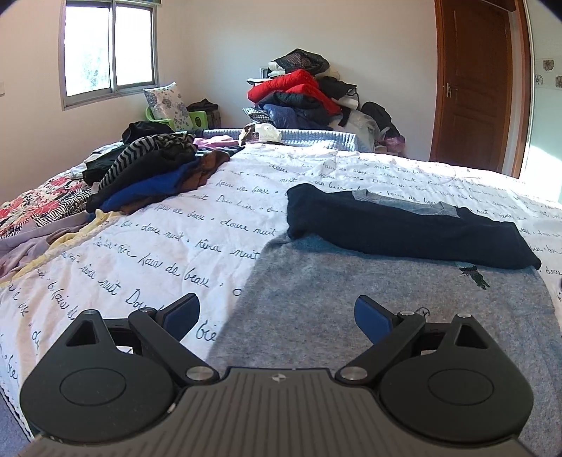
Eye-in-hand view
The range from the camera to the small green motif at (474, 277) is 26.9cm.
The distance from the camera to the navy sleeves at (403, 230) minus the distance to the spot at pixel (199, 331) comes out to 11.6cm.
The scene depth at the spot at pixel (98, 270) is 30.7cm.
The grey knit sweater at (398, 284) sits 27.1cm from the camera.
The spot at pixel (444, 158) sits deeper in the scene than the spot at pixel (452, 97), by 33.2cm.
